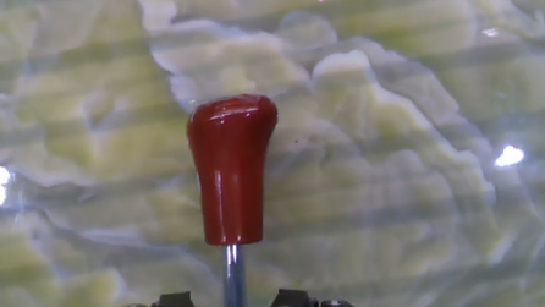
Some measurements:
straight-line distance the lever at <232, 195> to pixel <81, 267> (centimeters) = 11.7
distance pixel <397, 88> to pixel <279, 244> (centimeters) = 11.0
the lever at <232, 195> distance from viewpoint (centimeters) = 26.4
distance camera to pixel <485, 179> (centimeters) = 31.4
